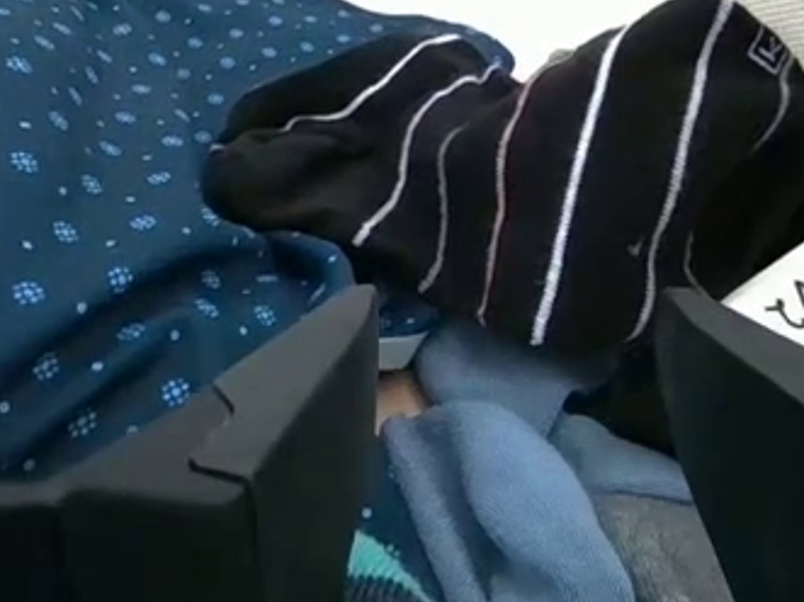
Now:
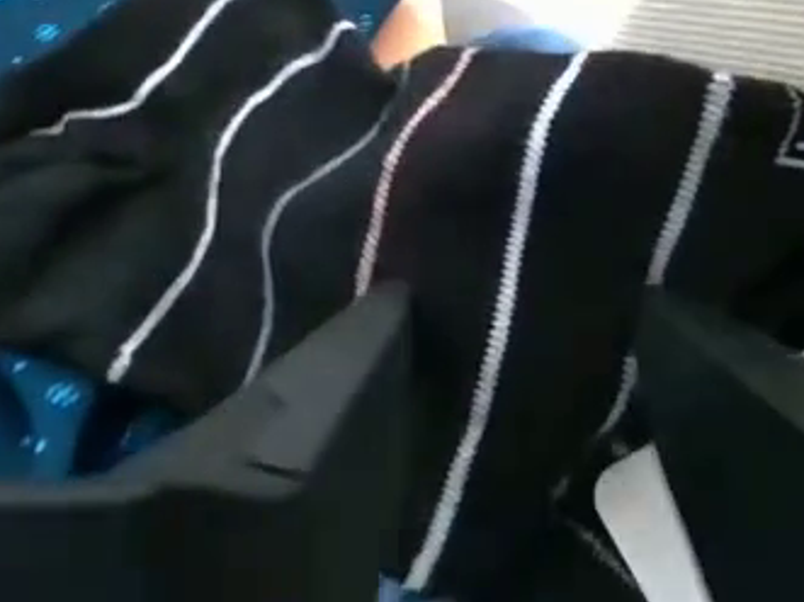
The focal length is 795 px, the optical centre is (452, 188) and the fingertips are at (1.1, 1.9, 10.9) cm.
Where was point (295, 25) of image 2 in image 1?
[465, 62]
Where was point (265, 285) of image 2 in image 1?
[441, 186]
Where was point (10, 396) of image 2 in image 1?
[291, 254]
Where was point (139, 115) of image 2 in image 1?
[352, 118]
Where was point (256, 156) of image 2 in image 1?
[438, 123]
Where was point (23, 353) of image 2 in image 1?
[294, 229]
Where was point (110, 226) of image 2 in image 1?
[337, 174]
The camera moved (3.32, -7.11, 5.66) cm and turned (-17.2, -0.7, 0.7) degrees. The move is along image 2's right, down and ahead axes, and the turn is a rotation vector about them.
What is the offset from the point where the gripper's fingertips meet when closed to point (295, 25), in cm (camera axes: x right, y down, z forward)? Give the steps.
Same point in image 1: (465, 62)
Lens distortion: small
Without the rotation = (465, 62) rotated by (17.2, 0.7, -0.7) degrees = (473, -204)
Parallax in y = -204 - 25 = -229 px
Pixels from centre = -204 - 188 = -392 px
Depth = (focal length * move down - pixels from centre * move ahead) / parallax = (795 * (-7.11) - (-392) * 5.66) / (-229) = (-5652.45 - (-2218.72)) / (-229) = -3433.73 / (-229) = 15.0 cm
Right of the camera = (x - centre x) * depth / focal length = (295 - 452) * 15.0 / 795 = -3.0 cm
Down from the camera = (y - centre y) * depth / focal length = (25 - 188) * 15.0 / 795 = -3.1 cm
Offset = (right, down, depth) - fingertips = (-3.0, -3.1, 15.0) - (1.1, 1.9, 10.9) = (-4.1, -5.0, 4.1) cm
If I closed now, would that point be between the fingertips? no
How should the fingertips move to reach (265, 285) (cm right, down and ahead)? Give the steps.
Same point in image 1: (441, 186)
Lens distortion: small
Without the rotation = (441, 186) rotated by (17.2, 0.7, -0.7) degrees = (449, -60)
Parallax in y = -60 - 285 = -345 px
Pixels from centre = -60 - 188 = -248 px
Depth = (focal length * move down - pixels from centre * move ahead) / parallax = (795 * (-7.11) - (-248) * 5.66) / (-345) = (-5652.45 - (-1403.68)) / (-345) = -4248.77 / (-345) = 12.3 cm
Right of the camera = (x - centre x) * depth / focal length = (265 - 452) * 12.3 / 795 = -2.9 cm
Down from the camera = (y - centre y) * depth / focal length = (285 - 188) * 12.3 / 795 = 1.5 cm
Offset = (right, down, depth) - fingertips = (-2.9, 1.5, 12.3) - (1.1, 1.9, 10.9) = (-4.0, -0.4, 1.4) cm
If I closed now, would that point be between the fingertips? maybe
